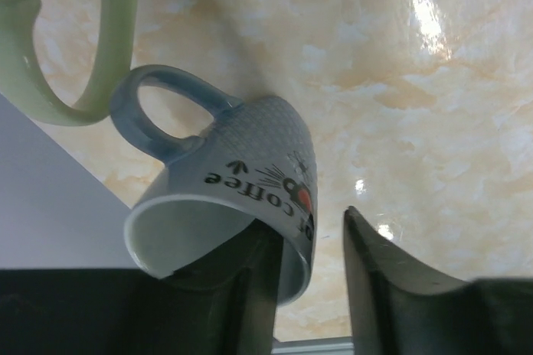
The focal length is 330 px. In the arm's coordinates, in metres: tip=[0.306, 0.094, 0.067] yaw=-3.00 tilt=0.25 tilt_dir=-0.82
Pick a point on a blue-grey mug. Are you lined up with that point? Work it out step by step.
Blue-grey mug: at (237, 178)
Spot straight below the gripper: (311, 214)
Offset right in the image ≈ -0.021 m
Offset up in the image ≈ 0.039 m
Image right, in the arm's axes = (cos(yaw), sin(yaw)) = (cos(-3.00), sin(-3.00)) = (-0.990, -0.141)
Image up, in the arm's axes = (-sin(yaw), cos(yaw)) = (0.141, -0.990)
Move = offset right · image right + offset up · image up = -0.021 · (-0.990, -0.141) + 0.039 · (0.141, -0.990) = (0.026, -0.036) m
Goal = tip + move = (0.306, 0.094) + (0.026, -0.036) = (0.332, 0.058) m
Distance to move = √(0.026² + (-0.036)²) = 0.044 m
Lined up (within 0.02 m)? 0.044 ≥ 0.02, so no
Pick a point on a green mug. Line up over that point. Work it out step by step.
Green mug: at (11, 6)
Spot straight below the gripper: (311, 214)
Offset right in the image ≈ -0.068 m
Offset up in the image ≈ 0.090 m
Image right, in the arm's axes = (cos(yaw), sin(yaw)) = (cos(-3.00), sin(-3.00)) = (-0.990, -0.141)
Image up, in the arm's axes = (-sin(yaw), cos(yaw)) = (0.141, -0.990)
Move = offset right · image right + offset up · image up = -0.068 · (-0.990, -0.141) + 0.090 · (0.141, -0.990) = (0.080, -0.080) m
Goal = tip + move = (0.306, 0.094) + (0.080, -0.080) = (0.386, 0.014) m
Distance to move = √(0.080² + (-0.080)²) = 0.113 m
Lined up to begin with (within 0.02 m)? 0.113 ≥ 0.02, so no
